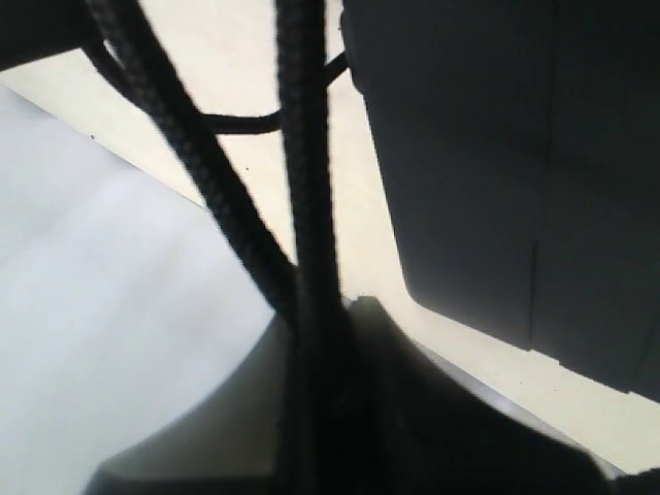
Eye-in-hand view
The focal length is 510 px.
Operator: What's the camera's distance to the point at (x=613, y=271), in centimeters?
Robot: 16.6 cm.
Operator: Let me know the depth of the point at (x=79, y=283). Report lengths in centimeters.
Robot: 50.0 cm.
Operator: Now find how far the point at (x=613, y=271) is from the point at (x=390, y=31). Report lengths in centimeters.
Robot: 10.5 cm.
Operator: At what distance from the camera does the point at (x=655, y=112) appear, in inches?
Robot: 4.7 in.
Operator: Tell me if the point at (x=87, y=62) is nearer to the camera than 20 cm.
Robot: No.
